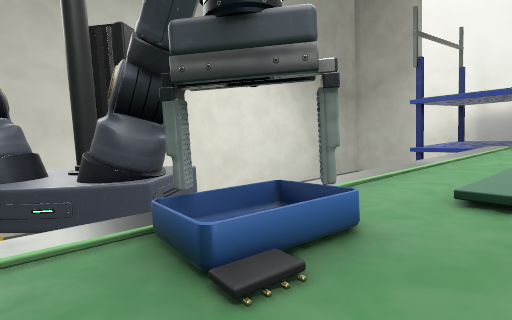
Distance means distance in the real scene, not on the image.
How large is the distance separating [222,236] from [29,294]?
0.109 metres

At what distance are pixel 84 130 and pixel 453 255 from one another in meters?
0.736

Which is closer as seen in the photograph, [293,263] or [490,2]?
[293,263]

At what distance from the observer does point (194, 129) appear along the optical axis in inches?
170.87

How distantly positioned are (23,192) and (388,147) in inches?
252.83

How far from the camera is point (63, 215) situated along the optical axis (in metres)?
0.521

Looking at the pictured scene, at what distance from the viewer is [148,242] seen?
23.8 cm

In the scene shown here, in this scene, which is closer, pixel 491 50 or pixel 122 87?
pixel 122 87

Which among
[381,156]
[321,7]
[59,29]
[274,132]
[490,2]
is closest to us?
[490,2]

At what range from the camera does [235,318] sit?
13.5cm

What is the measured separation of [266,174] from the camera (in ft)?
17.006

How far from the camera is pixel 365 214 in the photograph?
0.287 meters

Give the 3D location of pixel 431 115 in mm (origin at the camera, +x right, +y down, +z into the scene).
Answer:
(2047, -519, 3536)

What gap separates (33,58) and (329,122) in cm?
395.2

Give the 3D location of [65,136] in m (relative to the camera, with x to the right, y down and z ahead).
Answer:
(-2.134, -0.263, 3.395)

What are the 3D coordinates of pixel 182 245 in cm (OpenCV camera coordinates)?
(-4.7, 5.4, 19.3)

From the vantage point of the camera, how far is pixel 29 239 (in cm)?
28.9

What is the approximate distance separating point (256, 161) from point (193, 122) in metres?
1.279

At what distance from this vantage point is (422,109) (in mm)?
2512

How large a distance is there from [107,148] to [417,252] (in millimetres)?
517

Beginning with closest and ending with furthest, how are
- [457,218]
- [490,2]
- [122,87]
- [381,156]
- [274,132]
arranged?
[457,218] < [122,87] < [490,2] < [274,132] < [381,156]

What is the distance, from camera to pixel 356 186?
0.427 m

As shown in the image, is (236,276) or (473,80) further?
(473,80)
